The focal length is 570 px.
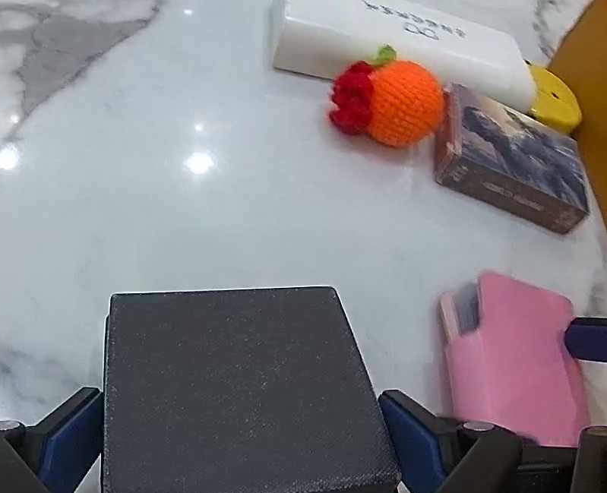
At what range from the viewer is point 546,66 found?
14.99 inches

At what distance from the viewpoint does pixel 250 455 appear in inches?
4.47

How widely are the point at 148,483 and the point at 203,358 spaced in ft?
0.11

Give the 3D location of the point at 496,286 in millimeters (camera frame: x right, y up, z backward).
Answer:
(78, -16, -219)

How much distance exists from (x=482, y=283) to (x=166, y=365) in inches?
5.44

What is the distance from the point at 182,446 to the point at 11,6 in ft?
0.85

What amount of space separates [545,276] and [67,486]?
0.24 meters

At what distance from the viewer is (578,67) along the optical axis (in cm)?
33.2

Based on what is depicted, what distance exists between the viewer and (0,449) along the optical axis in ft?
0.27

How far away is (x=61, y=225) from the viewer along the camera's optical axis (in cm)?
20.4

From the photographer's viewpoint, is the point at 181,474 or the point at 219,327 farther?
the point at 219,327

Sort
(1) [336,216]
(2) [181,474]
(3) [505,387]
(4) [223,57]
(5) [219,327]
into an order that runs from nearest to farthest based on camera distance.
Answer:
(2) [181,474]
(5) [219,327]
(3) [505,387]
(1) [336,216]
(4) [223,57]

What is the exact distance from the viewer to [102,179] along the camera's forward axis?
219 millimetres

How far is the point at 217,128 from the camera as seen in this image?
0.25 metres

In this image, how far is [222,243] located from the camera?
0.726 feet

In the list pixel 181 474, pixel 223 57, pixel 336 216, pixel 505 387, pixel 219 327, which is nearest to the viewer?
pixel 181 474

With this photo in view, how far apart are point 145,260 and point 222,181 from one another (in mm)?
51

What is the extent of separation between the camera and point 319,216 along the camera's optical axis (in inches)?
9.52

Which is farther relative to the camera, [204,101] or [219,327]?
[204,101]

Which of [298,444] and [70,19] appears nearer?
[298,444]

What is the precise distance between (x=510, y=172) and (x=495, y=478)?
20.4 centimetres

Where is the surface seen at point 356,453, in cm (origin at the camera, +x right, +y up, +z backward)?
(1.2, -4.5, -11.8)

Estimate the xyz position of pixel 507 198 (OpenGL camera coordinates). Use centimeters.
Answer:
(10.2, 2.4, -27.0)
